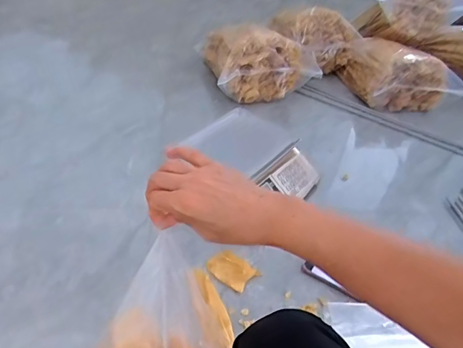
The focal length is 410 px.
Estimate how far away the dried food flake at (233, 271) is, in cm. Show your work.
Edges: (209, 259), (243, 291)
Real size ≈ 10.9 cm
Size in pixels = sqrt((243 - 209)^2 + (291 - 259)^2) = 47 px
Distance from the camera = focal length * real size / size in pixels = 410 * 10.9 / 47 = 95.1 cm
